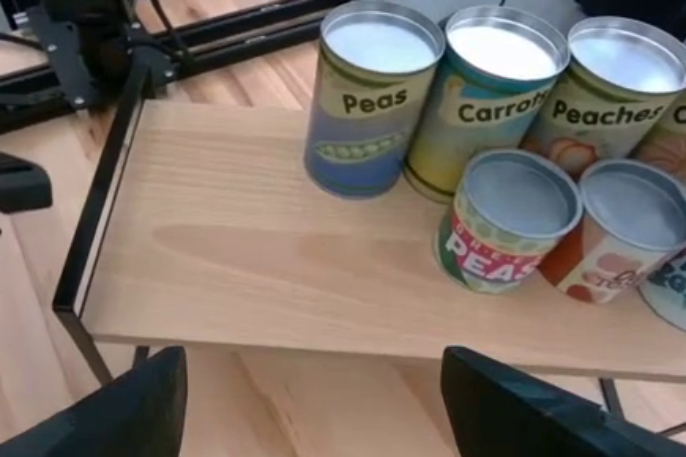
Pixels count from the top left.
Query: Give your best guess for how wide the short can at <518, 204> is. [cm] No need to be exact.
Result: 6 centimeters
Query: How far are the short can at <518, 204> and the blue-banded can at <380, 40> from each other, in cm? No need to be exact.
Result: 12 centimeters
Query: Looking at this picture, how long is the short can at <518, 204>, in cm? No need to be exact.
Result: 8 centimeters
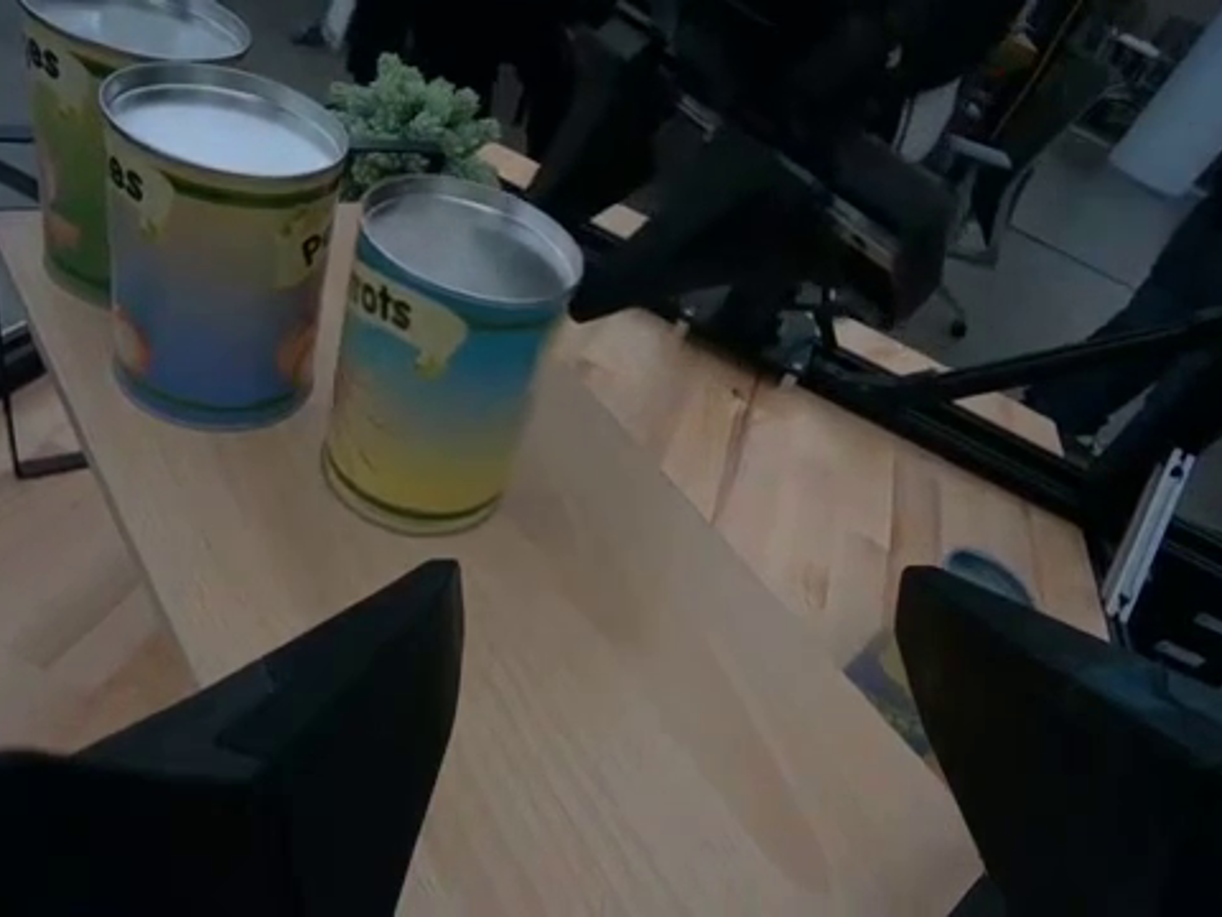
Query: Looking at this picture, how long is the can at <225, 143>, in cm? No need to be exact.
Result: 12 centimeters
